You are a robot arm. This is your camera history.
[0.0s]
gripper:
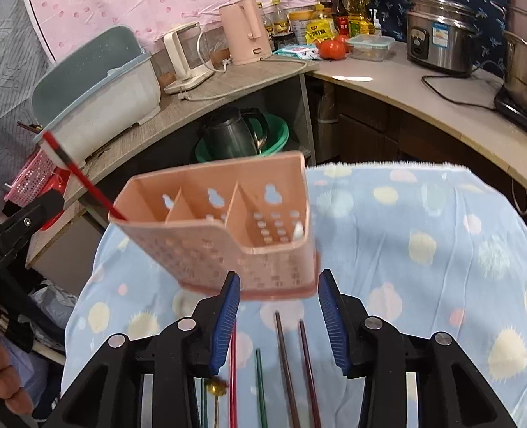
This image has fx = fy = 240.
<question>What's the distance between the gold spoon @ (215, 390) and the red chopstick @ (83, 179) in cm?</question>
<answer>25.0 cm.</answer>
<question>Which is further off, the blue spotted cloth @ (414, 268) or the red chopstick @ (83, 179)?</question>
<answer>The blue spotted cloth.</answer>
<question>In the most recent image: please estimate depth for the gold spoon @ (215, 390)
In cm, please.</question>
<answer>20.4 cm.</answer>
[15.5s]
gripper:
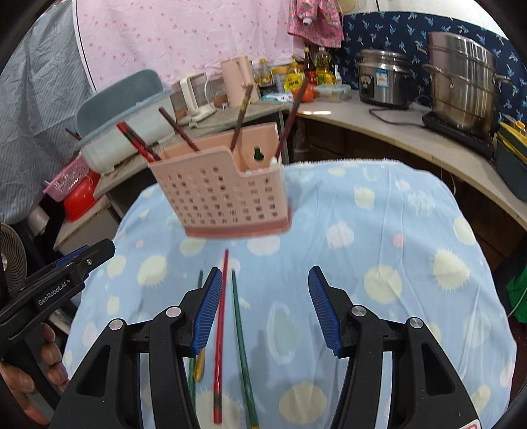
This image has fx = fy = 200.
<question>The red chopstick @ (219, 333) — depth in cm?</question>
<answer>20.8 cm.</answer>
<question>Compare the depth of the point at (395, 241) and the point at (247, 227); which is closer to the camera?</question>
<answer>The point at (395, 241).</answer>
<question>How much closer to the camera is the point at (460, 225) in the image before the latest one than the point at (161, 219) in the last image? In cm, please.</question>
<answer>17.1 cm.</answer>
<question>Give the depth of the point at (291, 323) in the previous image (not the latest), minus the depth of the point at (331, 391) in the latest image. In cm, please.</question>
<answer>9.8 cm.</answer>
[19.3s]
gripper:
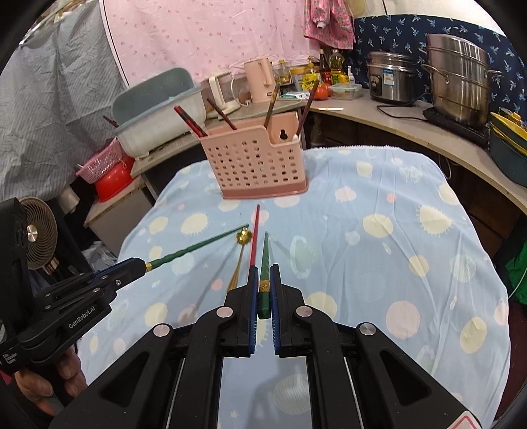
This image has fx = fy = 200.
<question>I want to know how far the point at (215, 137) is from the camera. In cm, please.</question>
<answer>34.0 cm.</answer>
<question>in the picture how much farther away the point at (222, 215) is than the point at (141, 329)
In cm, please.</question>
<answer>15.9 cm.</answer>
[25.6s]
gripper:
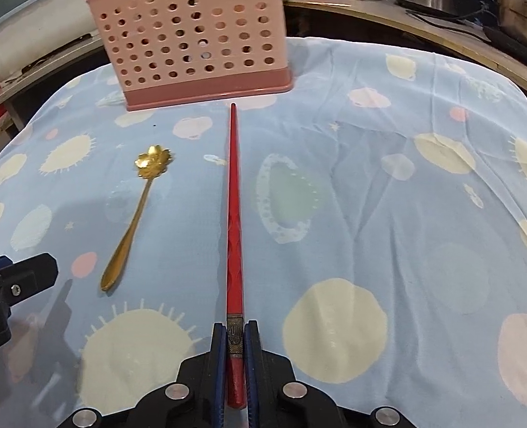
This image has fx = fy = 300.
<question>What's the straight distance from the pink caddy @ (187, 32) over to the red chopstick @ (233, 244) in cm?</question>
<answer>21.4 cm.</answer>
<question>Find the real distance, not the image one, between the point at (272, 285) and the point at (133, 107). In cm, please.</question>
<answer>27.0 cm.</answer>
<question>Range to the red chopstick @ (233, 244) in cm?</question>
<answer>15.0 cm.</answer>
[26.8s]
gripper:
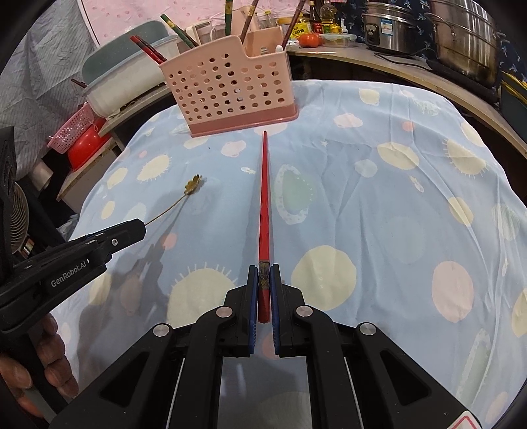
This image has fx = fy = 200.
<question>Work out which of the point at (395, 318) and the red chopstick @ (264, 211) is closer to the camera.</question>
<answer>The point at (395, 318).</answer>
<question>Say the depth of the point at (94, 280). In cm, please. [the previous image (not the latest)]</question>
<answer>15.0 cm.</answer>
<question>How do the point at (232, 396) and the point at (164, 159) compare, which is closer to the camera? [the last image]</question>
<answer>The point at (232, 396).</answer>
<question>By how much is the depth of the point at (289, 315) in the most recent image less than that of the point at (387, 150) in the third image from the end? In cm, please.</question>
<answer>32.3 cm.</answer>
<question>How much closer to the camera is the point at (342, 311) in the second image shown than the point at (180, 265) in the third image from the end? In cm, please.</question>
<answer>25.5 cm.</answer>
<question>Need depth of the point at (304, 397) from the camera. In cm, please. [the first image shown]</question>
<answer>18.5 cm.</answer>
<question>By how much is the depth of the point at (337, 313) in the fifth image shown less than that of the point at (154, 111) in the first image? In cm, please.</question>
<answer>48.5 cm.</answer>
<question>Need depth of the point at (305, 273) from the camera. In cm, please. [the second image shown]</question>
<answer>25.0 cm.</answer>
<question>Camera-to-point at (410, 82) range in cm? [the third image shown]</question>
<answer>58.1 cm.</answer>
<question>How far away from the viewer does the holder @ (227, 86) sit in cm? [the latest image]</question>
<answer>23.8 cm.</answer>
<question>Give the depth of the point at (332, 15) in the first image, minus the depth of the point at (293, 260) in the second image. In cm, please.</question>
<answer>44.0 cm.</answer>
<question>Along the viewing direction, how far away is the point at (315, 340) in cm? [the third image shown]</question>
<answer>6.1 cm.</answer>
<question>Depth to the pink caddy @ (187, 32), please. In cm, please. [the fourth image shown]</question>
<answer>23.7 cm.</answer>
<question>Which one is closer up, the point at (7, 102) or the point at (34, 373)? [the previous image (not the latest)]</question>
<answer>The point at (34, 373).</answer>
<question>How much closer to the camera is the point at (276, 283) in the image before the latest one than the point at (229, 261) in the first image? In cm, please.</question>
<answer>6.7 cm.</answer>
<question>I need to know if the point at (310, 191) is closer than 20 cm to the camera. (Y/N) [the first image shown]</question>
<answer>N.</answer>
